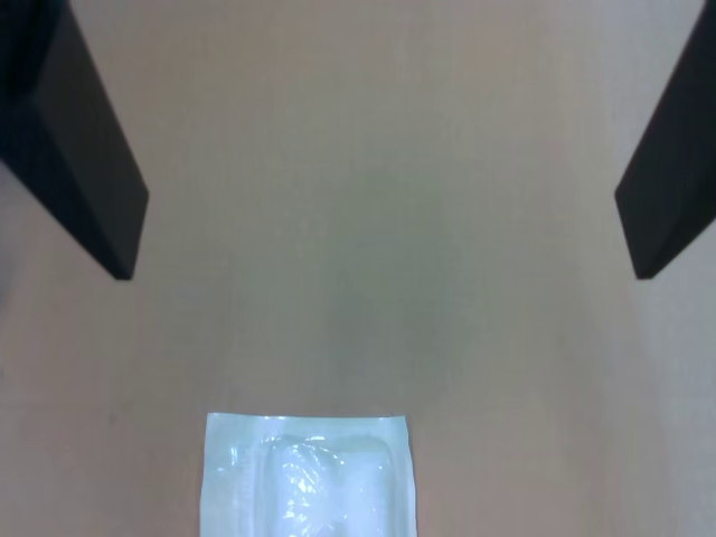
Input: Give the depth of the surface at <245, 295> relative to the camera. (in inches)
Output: 13.0 inches
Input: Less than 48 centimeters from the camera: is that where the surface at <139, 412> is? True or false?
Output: true
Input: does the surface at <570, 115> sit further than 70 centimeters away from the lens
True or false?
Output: false
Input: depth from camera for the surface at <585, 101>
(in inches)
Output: 15.8 inches
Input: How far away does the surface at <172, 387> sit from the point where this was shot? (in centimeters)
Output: 30.7 centimeters
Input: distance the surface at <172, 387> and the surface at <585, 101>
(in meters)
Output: 0.277 meters
